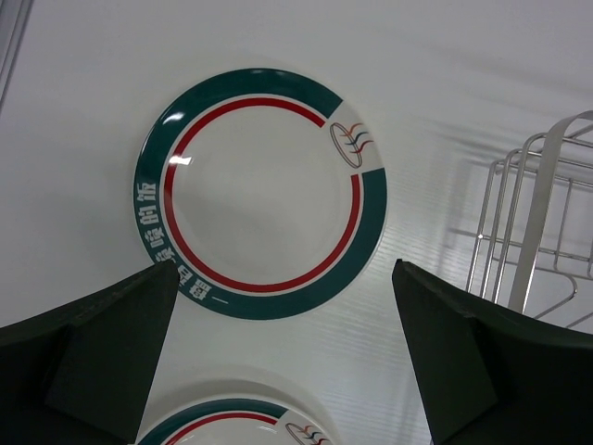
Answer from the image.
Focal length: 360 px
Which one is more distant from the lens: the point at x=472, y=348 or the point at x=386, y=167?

the point at x=386, y=167

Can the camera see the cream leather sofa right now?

no

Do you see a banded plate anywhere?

yes

